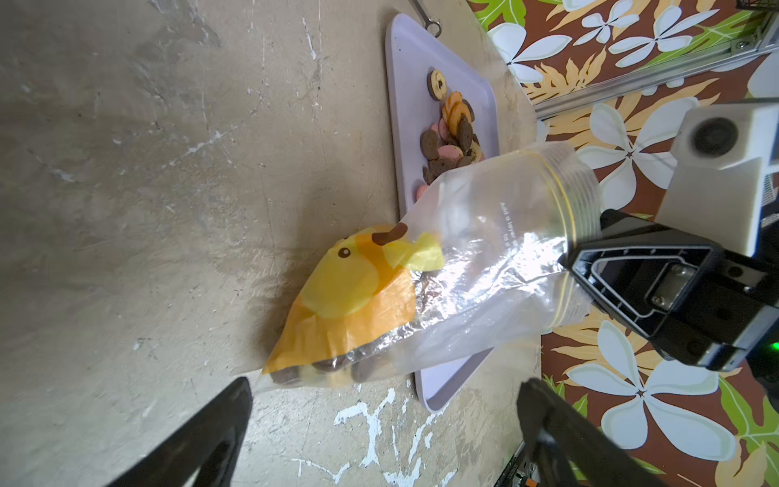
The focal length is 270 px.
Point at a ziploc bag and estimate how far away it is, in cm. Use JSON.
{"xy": [418, 293], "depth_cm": 15.7}
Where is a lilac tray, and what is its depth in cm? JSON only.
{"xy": [418, 54], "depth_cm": 30.0}
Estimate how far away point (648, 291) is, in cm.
17.3
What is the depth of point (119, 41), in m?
0.124
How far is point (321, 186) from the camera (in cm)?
20.2
